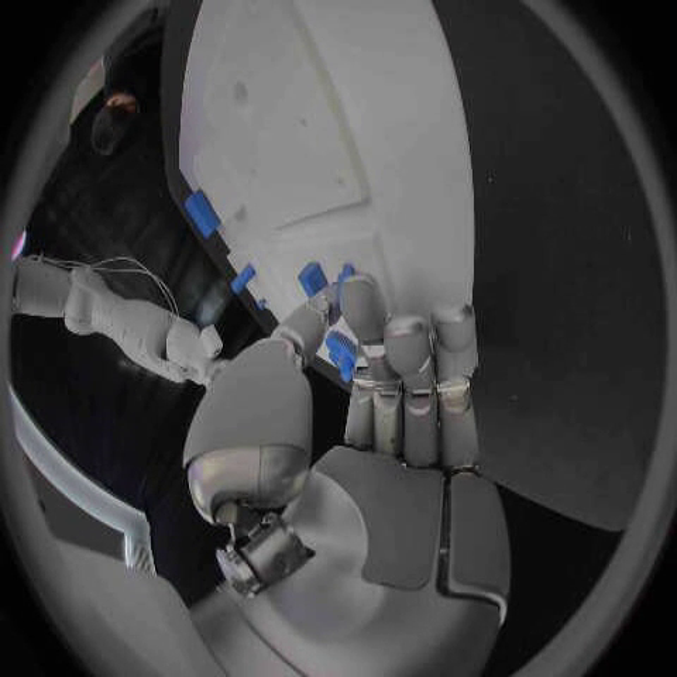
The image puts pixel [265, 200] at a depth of 140 mm.
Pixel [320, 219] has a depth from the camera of 128 mm.
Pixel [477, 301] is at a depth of 95 mm.
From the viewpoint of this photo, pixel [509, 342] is 93 mm away.
